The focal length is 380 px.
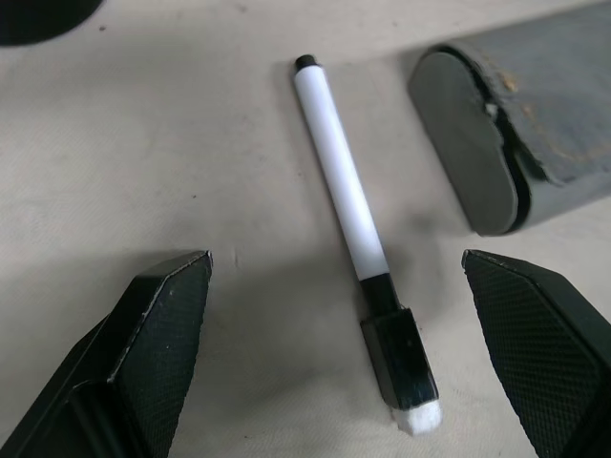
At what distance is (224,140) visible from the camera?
11.5 cm

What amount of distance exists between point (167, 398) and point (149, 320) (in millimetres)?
17

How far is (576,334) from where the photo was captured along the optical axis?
0.062 m

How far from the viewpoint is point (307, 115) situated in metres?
0.118

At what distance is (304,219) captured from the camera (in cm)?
11.2

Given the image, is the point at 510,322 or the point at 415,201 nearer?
the point at 510,322

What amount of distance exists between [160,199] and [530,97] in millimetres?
108

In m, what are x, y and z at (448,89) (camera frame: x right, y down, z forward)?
(0.043, -0.043, 0.114)

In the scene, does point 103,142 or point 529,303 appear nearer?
point 529,303

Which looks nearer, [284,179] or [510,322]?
[510,322]

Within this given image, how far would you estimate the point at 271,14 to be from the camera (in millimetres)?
131

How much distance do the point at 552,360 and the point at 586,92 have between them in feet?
0.281

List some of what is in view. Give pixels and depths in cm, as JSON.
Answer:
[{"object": "black cap", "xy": [399, 358], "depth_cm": 9.7}]

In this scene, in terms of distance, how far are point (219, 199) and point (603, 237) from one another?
0.426ft

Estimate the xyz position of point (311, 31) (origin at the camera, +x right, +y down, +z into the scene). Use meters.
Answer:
(0.002, -0.070, 0.132)

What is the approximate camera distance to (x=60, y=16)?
0.115 meters

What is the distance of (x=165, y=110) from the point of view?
114 millimetres

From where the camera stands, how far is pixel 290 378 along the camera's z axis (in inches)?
3.94
